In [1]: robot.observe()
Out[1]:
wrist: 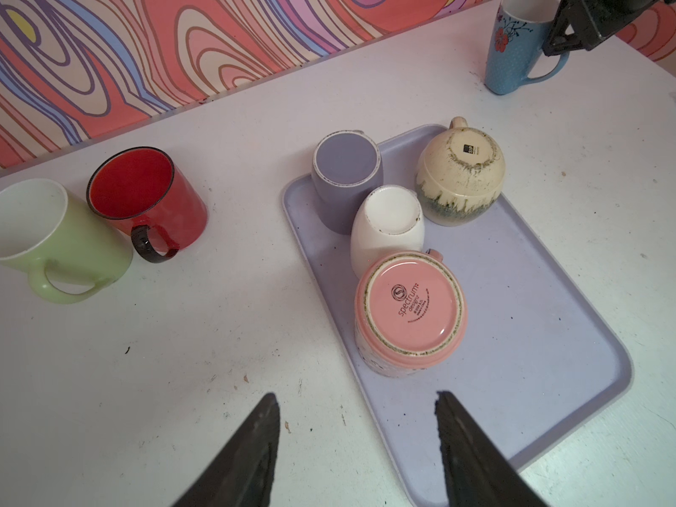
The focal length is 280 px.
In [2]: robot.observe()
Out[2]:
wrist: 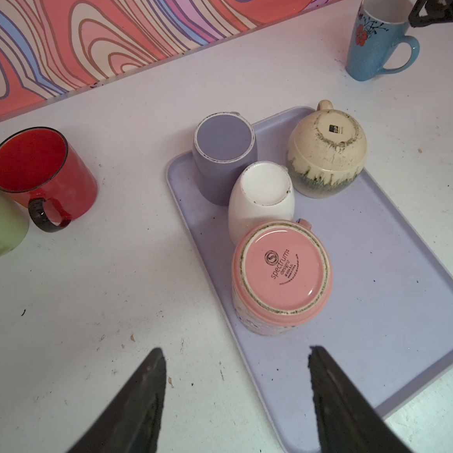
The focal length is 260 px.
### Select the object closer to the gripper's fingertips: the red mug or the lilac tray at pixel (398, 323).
lilac tray

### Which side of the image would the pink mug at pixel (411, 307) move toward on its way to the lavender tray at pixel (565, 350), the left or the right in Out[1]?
right

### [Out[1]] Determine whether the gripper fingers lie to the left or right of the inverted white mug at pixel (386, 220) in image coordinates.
left

